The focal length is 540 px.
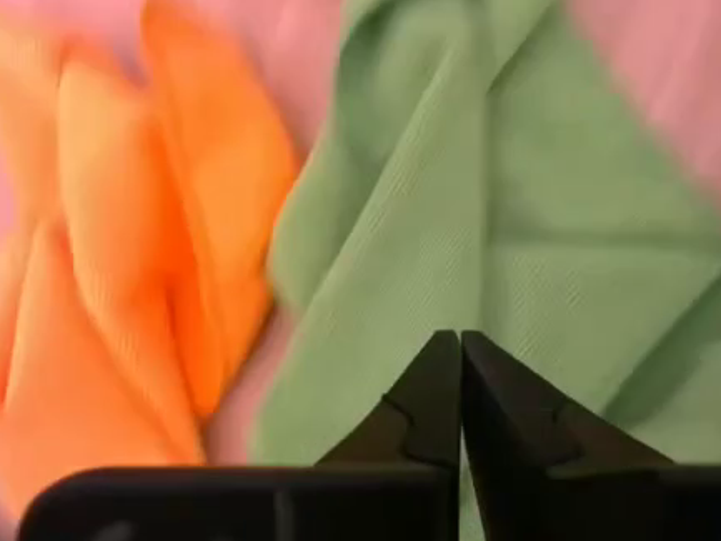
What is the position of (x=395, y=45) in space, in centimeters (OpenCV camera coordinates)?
(1.3, -7.9, 18.9)

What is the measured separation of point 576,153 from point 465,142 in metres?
0.041

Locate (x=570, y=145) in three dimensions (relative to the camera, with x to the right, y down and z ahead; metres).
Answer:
(0.074, -0.044, 0.182)

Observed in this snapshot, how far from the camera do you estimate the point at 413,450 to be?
6.1 centimetres

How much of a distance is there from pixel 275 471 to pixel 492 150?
0.163 m

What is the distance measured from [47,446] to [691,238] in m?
0.242

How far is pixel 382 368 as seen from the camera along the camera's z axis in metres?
0.192

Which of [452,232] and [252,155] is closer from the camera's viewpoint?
[452,232]

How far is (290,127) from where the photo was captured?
23.5 cm

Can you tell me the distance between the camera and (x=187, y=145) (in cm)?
20.5

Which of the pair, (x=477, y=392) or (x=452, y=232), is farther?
(x=452, y=232)

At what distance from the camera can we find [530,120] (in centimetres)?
18.5

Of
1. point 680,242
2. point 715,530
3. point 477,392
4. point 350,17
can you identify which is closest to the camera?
point 715,530

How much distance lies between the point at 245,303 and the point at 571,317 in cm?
12.4

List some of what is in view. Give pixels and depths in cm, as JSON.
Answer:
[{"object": "bright green towel", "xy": [541, 245], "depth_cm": 17.7}, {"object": "orange towel", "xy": [124, 260], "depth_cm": 20.9}]

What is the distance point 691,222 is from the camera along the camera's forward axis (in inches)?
6.42

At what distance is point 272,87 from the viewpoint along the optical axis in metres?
0.239

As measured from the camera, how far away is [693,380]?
15.7 cm
